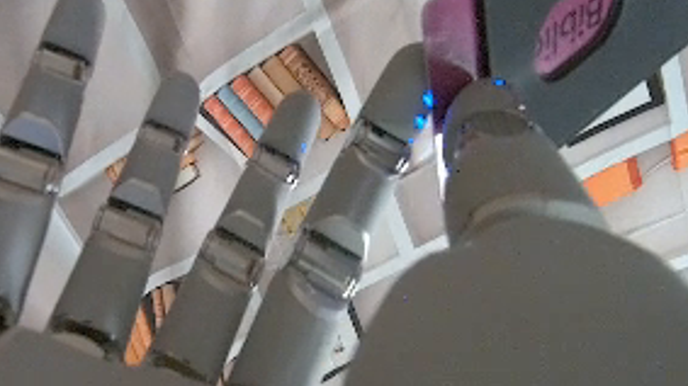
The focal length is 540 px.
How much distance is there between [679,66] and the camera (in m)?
0.710

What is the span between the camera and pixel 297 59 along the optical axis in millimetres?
611

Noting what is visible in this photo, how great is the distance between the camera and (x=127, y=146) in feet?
1.928

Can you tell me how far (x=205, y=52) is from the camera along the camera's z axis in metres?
0.583

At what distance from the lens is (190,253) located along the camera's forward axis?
0.639 m

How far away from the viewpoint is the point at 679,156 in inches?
29.16
